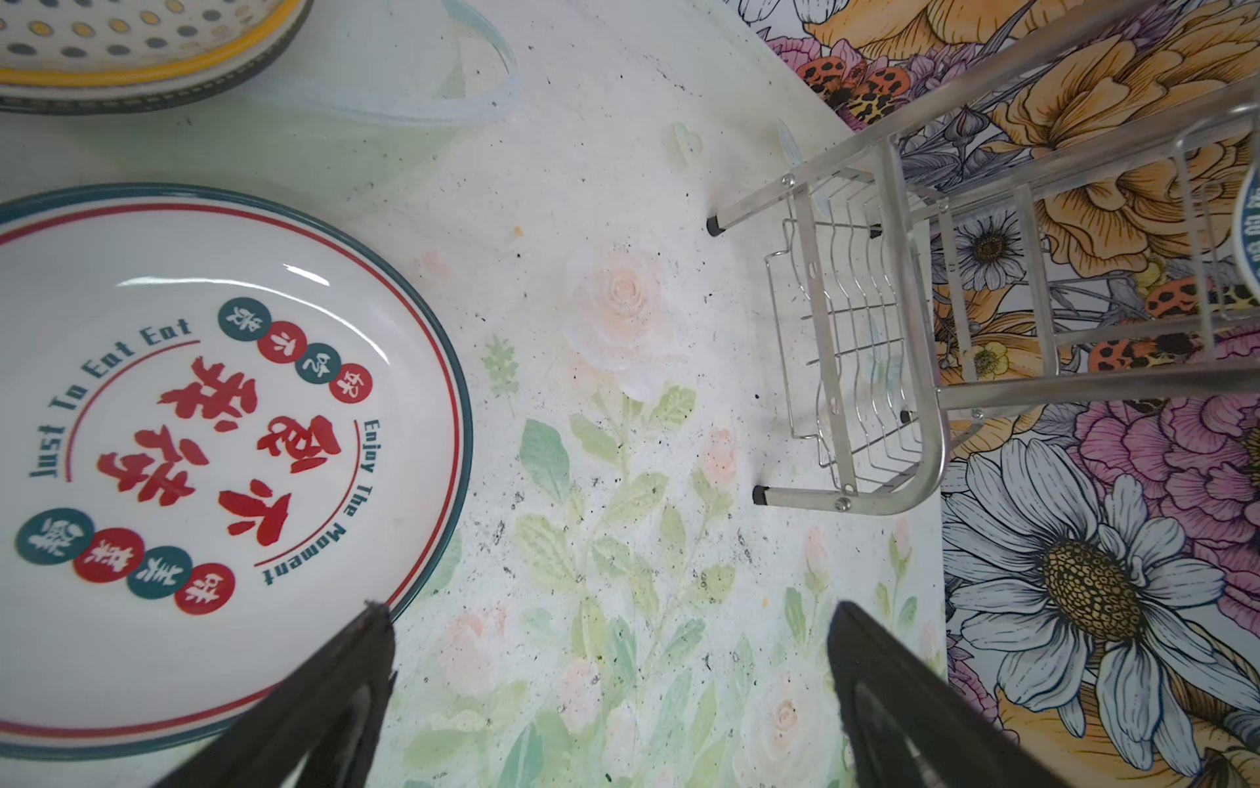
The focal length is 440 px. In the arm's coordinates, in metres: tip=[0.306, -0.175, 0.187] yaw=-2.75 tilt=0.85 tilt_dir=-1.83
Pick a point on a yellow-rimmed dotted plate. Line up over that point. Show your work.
Yellow-rimmed dotted plate: pixel (89, 56)
Spot straight below the gripper: (433, 538)
Offset right in the picture ≈ -0.132 m
Offset up in the picture ≈ 0.168 m
Picture right, in the arm's axes = (cos(yaw), sin(yaw)) = (cos(-2.75), sin(-2.75)) = (-0.924, -0.382)
Picture up, in the arm's axes = (-sin(yaw), cos(yaw)) = (0.382, -0.924)
Move = offset right * picture right + offset up * picture up = -0.132 * (-0.924, -0.382) + 0.168 * (0.382, -0.924) = (0.186, -0.105) m
Goal = tip + move = (0.306, -0.175) + (0.186, -0.105) = (0.492, -0.280) m
Distance to move = sqrt(0.186^2 + (-0.105)^2) = 0.214 m
Lined up before the move (within 0.02 m)? 0.214 >= 0.02, so no
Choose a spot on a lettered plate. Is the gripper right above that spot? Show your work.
Lettered plate: pixel (238, 422)
Spot straight below the gripper: (433, 538)
Offset right in the picture ≈ -0.080 m
Offset up in the picture ≈ 0.050 m
Picture right, in the arm's axes = (cos(yaw), sin(yaw)) = (cos(-2.75), sin(-2.75)) = (-0.924, -0.382)
Picture up, in the arm's axes = (-sin(yaw), cos(yaw)) = (0.382, -0.924)
Move = offset right * picture right + offset up * picture up = -0.080 * (-0.924, -0.382) + 0.050 * (0.382, -0.924) = (0.093, -0.016) m
Goal = tip + move = (0.306, -0.175) + (0.093, -0.016) = (0.399, -0.191) m
Distance to move = sqrt(0.093^2 + (-0.016)^2) = 0.094 m
Lined up (within 0.02 m)? 0.094 >= 0.02, so no
